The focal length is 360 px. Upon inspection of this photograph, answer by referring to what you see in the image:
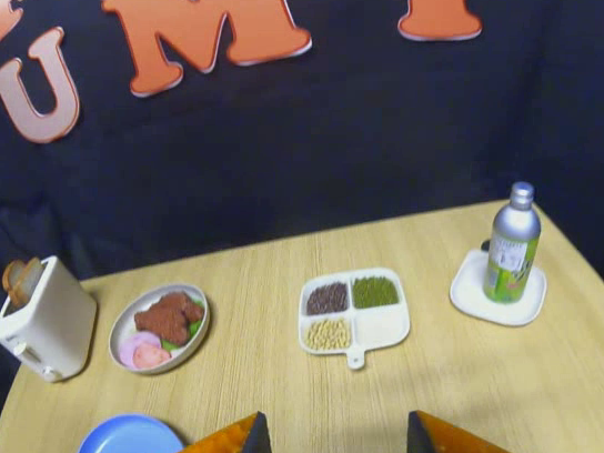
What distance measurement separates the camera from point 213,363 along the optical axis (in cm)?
49.7

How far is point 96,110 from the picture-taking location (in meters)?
0.684

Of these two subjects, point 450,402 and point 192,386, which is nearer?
point 450,402

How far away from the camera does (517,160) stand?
67.3 centimetres

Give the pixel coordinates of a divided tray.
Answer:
(352, 309)

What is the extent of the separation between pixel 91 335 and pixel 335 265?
526 mm

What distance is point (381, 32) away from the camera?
55.1 centimetres

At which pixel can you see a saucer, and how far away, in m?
[471,301], 0.471 m

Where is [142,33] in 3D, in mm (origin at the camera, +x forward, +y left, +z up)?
(568, 319, 444)

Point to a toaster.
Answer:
(49, 322)

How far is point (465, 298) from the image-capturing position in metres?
0.477

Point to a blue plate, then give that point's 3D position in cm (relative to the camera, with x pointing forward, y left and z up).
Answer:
(124, 448), at (37.1, 26.1, -33.7)

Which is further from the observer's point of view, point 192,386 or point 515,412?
point 192,386

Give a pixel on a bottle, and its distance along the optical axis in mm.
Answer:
(512,248), 393 mm

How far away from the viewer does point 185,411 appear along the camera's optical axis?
426mm

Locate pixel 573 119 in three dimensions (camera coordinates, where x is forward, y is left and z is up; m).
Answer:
(0.579, -0.552, 0.286)

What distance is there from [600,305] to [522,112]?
45.5cm

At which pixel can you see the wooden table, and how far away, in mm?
(574,382), 301 mm

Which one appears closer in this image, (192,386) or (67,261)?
(192,386)

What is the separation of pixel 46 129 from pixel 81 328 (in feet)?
1.845

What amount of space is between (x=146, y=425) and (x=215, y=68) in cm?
68.9

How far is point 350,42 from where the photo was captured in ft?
1.876

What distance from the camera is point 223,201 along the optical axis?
82.6 cm
